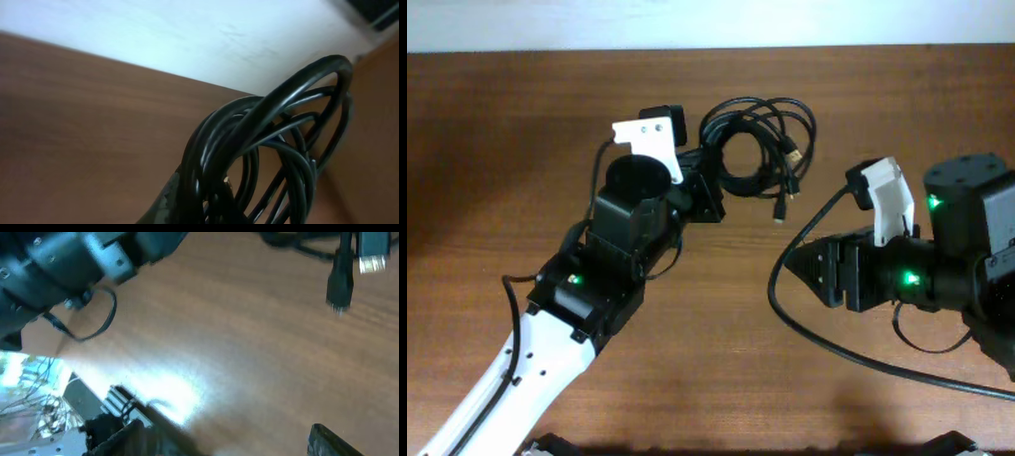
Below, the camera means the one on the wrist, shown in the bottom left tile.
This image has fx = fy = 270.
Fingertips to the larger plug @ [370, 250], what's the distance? 0.127 m.
